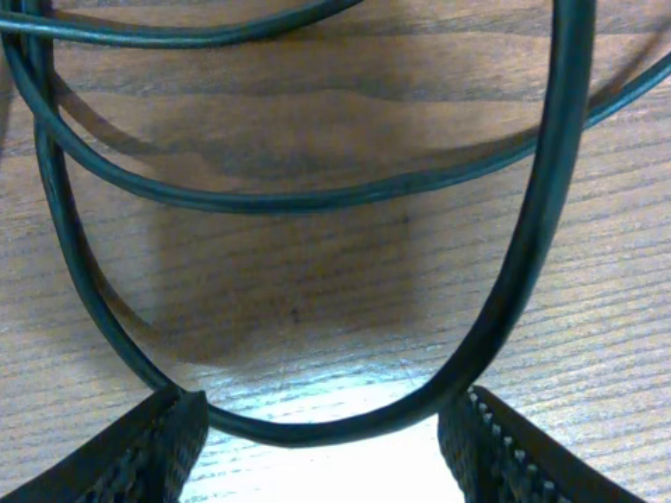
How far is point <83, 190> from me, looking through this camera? Approximately 4.5 inches.
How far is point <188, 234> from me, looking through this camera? Approximately 4.6 inches.
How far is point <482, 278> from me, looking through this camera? Approximately 4.9 inches.
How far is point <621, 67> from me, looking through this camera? Approximately 4.8 inches.
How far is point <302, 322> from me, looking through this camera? Approximately 4.8 inches.
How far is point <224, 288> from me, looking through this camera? Approximately 4.7 inches.
